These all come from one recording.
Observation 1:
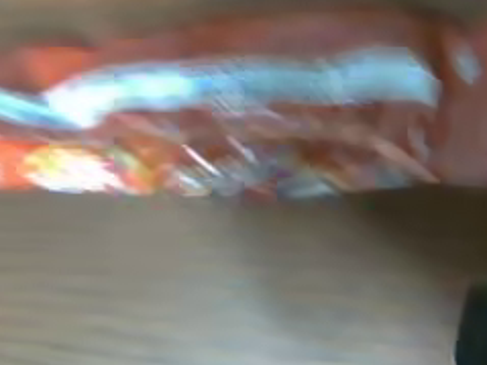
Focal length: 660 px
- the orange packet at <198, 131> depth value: 7 inches
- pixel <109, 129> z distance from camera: 7 inches
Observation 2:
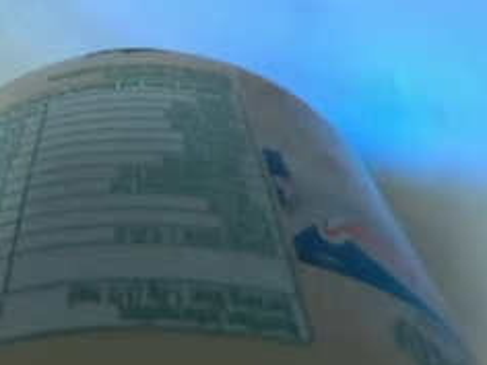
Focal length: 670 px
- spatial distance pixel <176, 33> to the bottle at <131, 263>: 5 inches
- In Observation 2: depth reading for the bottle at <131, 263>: 2 inches
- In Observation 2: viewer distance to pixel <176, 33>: 7 inches
